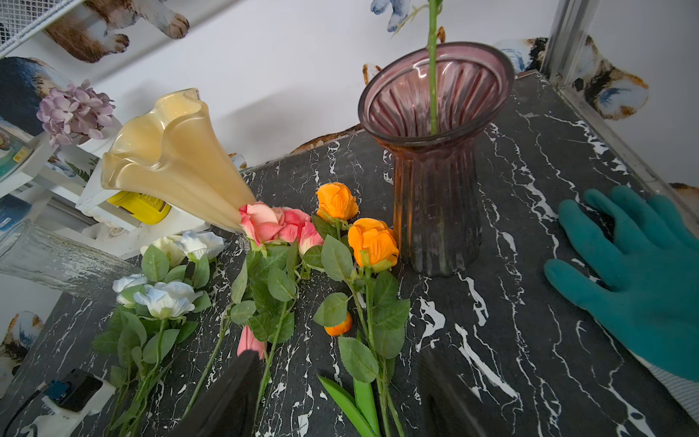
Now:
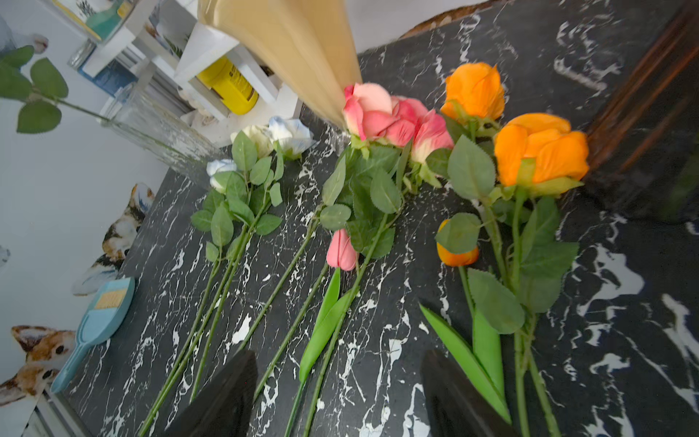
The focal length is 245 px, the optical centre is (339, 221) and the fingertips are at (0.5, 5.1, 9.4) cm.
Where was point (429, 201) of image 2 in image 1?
[319, 284]
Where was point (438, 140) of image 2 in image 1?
[314, 238]
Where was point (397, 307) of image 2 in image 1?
[302, 383]
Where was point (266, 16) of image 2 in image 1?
[161, 178]
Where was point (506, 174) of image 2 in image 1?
[358, 259]
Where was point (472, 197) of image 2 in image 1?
[340, 279]
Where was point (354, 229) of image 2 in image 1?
[255, 324]
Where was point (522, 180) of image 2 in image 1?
[365, 263]
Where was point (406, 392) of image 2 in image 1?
out of view
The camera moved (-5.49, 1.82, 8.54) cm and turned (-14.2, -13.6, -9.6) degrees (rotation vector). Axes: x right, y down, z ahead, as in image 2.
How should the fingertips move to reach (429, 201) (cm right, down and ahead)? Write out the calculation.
Same point in image 1: (319, 284)
Lens distortion: small
Corrected for the turn = (319, 284) rotated by (14.2, 13.6, 9.6) degrees = (372, 223)
Parallax in x = 372 - 429 = -57 px
Pixels from centre = 372 - 339 = 33 px
Depth = (focal length × move right - pixels from centre × move ahead) / parallax = (245 × (-5.49) - 33 × 8.54) / (-57) = (-1345.05 - 281.82) / (-57) = -1626.87 / (-57) = 28.5 cm
Right of the camera ≈ 10.6 cm
Down from the camera ≈ -2.1 cm
Offset = (right, down, depth) - fingertips = (10.6, -2.1, 28.5) - (0.5, 5.1, 9.4) = (10.1, -7.2, 19.1) cm
Is that point where the fingertips would close? no
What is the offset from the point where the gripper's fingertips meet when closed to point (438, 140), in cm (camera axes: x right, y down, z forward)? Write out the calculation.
Same point in image 1: (314, 238)
Lens distortion: small
Corrected for the turn = (314, 238) rotated by (14.2, 13.6, 9.6) degrees = (375, 177)
Parallax in x = 375 - 438 = -63 px
Pixels from centre = 375 - 339 = 36 px
Depth = (focal length × move right - pixels from centre × move ahead) / parallax = (245 × (-5.49) - 36 × 8.54) / (-63) = (-1345.05 - 307.44) / (-63) = -1652.49 / (-63) = 26.2 cm
Right of the camera ≈ 10.8 cm
Down from the camera ≈ -8.2 cm
Offset = (right, down, depth) - fingertips = (10.8, -8.2, 26.2) - (0.5, 5.1, 9.4) = (10.3, -13.3, 16.8) cm
Is that point where the fingertips would close? no
